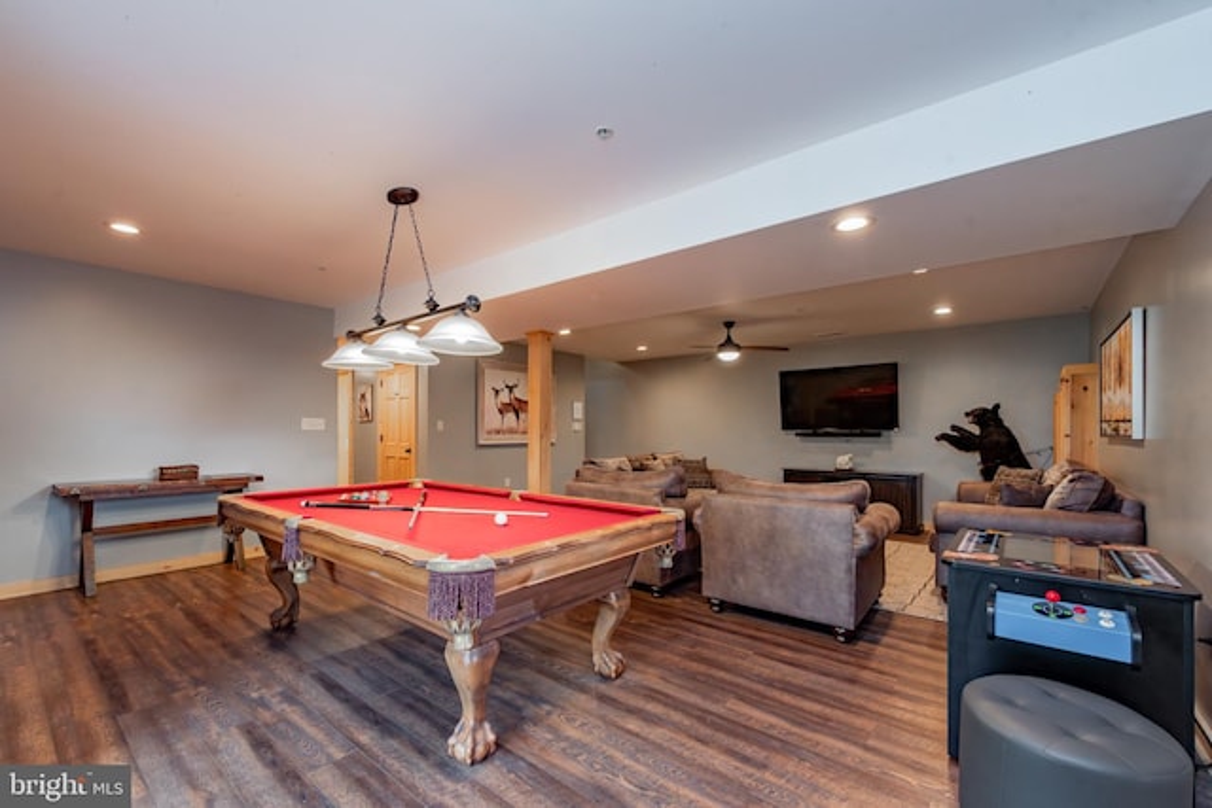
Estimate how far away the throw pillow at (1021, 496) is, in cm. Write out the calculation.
Endpoints: (997, 491), (1050, 493)
Real span ≈ 34.6 cm
Apparent span = √((1050 − 997)² + (493 − 491)²) = 53 px
Focal length ≈ 540 px
Depth = focal length × real span / apparent span = 540 × 34.6 / 53 = 352.5 cm
